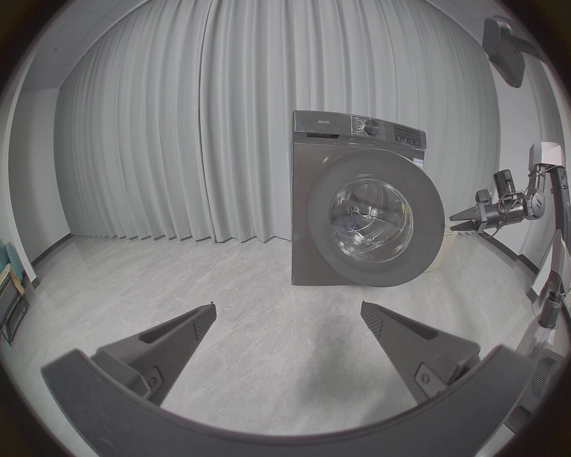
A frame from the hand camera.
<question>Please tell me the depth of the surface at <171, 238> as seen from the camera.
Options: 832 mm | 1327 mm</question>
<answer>1327 mm</answer>
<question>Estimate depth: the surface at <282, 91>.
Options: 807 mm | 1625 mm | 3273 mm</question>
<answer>807 mm</answer>
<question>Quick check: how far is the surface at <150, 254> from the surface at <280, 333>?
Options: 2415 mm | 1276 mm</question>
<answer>1276 mm</answer>
